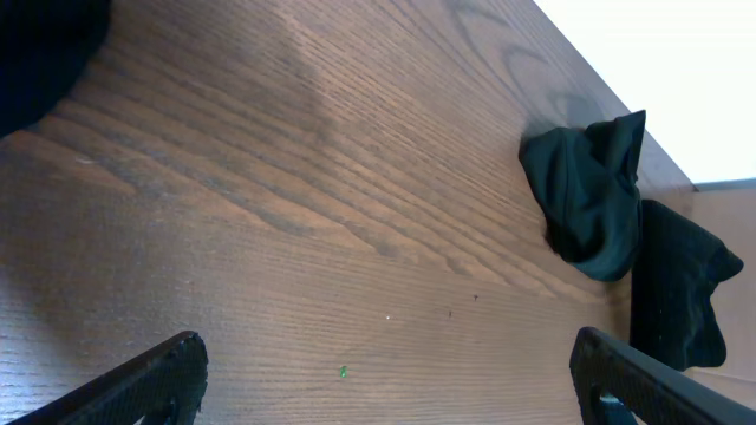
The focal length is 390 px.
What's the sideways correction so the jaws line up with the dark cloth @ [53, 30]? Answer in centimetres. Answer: Probably 13.9 cm to the left.
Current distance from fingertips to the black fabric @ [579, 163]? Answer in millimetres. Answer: 439 mm from the fingertips.
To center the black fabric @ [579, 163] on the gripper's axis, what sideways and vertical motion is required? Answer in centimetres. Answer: It's 23.5 cm to the right and 7.5 cm down.
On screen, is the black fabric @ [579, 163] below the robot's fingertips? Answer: No.
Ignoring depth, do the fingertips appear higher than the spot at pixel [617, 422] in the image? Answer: Yes.
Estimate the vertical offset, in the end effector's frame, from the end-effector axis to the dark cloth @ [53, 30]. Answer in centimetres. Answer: For the arm to point straight at the dark cloth @ [53, 30], its up/down shift in the end effector's frame is 7.1 cm up.
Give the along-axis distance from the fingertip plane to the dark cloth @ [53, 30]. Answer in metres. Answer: 0.109 m from the fingertips.
